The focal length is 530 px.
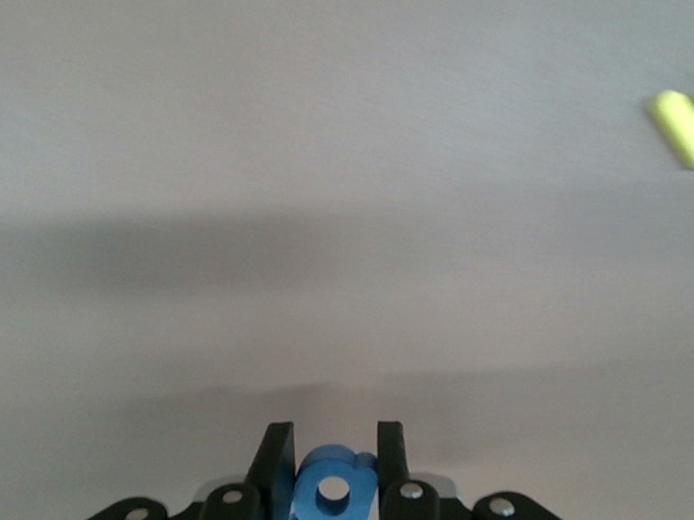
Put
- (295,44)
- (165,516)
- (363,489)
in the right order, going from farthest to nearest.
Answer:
(295,44)
(363,489)
(165,516)

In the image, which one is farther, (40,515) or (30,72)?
(40,515)

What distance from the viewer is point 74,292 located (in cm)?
20.6

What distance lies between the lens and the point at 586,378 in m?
0.213

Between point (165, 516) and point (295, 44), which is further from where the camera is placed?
point (295, 44)

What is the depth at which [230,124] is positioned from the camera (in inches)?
7.77

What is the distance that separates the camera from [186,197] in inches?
7.92

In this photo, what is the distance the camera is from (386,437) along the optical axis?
0.145m

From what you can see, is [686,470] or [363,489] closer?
[363,489]

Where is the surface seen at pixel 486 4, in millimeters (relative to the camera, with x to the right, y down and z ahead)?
(52, -95, 192)

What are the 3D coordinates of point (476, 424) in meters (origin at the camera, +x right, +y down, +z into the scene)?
(0.054, 0.068, 0.216)

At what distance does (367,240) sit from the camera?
0.204 m

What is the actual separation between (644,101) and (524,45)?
0.052 m

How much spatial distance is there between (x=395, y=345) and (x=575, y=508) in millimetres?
108

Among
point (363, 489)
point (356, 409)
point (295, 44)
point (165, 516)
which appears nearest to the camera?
point (165, 516)

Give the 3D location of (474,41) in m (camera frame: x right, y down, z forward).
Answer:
(0.048, -0.082, 0.194)

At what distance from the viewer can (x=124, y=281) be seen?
206 mm

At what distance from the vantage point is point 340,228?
204 mm

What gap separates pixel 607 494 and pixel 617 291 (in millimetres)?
90

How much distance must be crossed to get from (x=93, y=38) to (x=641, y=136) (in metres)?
0.209

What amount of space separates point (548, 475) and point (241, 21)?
8.65 inches

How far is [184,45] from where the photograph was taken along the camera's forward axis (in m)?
0.193

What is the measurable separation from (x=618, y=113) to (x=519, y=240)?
62 mm
